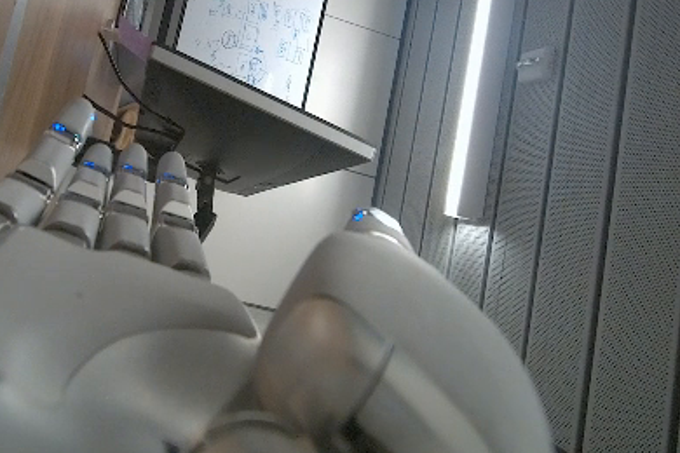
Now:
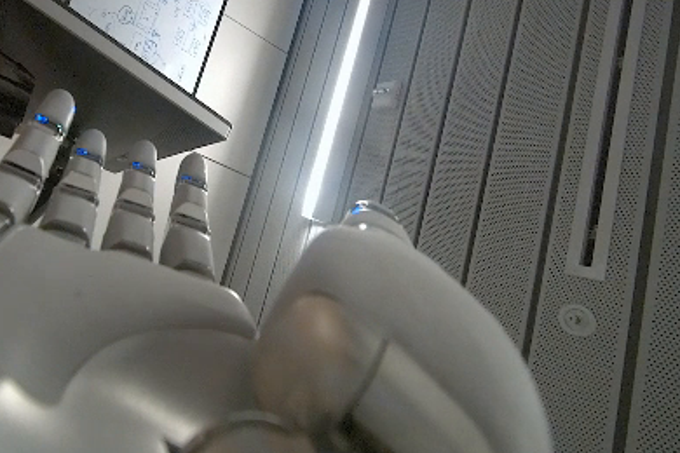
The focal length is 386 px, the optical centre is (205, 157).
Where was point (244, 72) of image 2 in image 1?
[354, 68]
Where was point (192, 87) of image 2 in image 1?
[300, 99]
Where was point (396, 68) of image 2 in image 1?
[545, 32]
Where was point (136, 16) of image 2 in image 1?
[239, 38]
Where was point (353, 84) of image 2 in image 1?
[489, 60]
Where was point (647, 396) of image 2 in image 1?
out of view
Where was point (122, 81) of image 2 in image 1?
[264, 121]
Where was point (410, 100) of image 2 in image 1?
[571, 66]
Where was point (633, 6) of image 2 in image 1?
out of view
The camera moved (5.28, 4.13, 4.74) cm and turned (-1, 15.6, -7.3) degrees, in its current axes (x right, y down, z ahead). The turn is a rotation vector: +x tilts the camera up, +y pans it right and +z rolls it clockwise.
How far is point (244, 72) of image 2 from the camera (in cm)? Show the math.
Match in image 1: (354, 68)
Lens distortion: small, but non-square pixels can throw off triangulation
Estimated depth ≈ 256.8 cm
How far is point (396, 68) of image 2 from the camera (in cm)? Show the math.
Match in image 1: (545, 32)
Lens distortion: small, but non-square pixels can throw off triangulation
Estimated depth ≈ 181.7 cm
